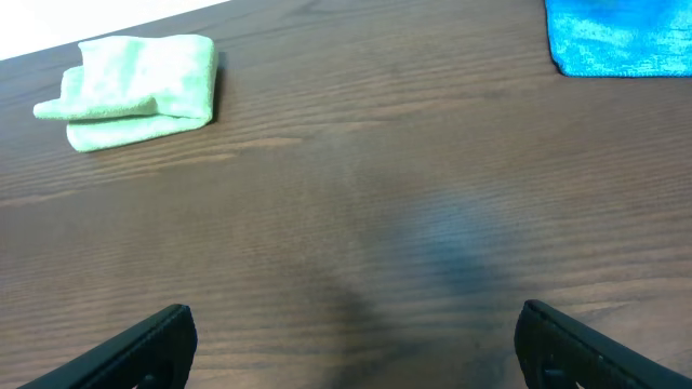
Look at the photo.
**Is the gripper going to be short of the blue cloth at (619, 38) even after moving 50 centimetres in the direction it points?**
no

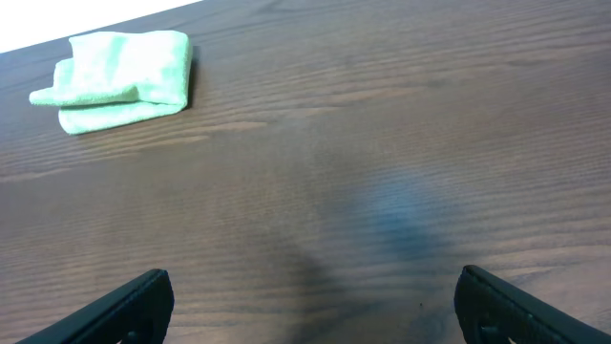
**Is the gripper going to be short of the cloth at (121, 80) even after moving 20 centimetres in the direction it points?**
yes

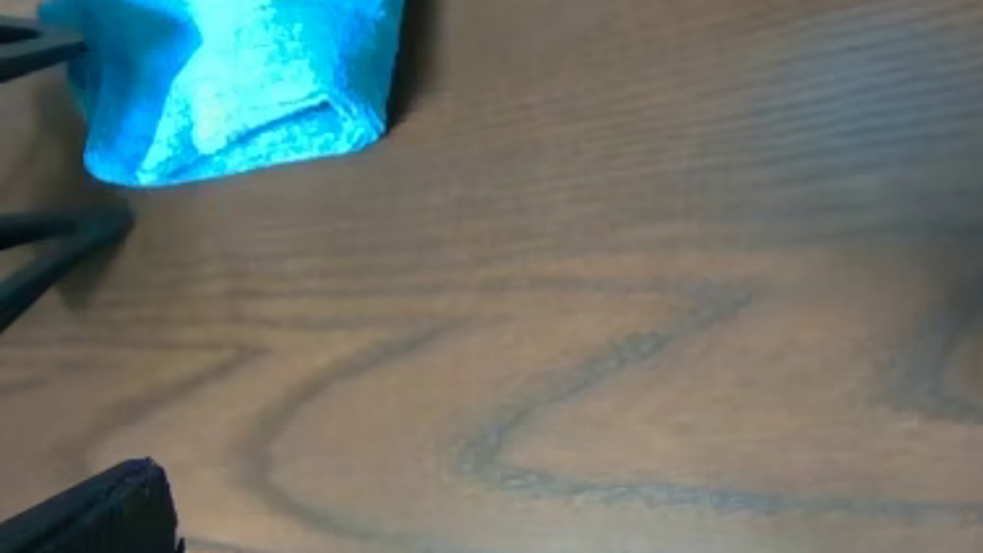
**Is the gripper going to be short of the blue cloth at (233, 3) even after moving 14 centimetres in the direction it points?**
yes

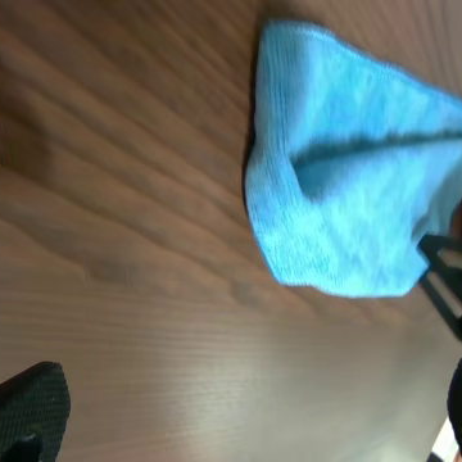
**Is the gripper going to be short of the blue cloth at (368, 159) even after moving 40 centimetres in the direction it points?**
no

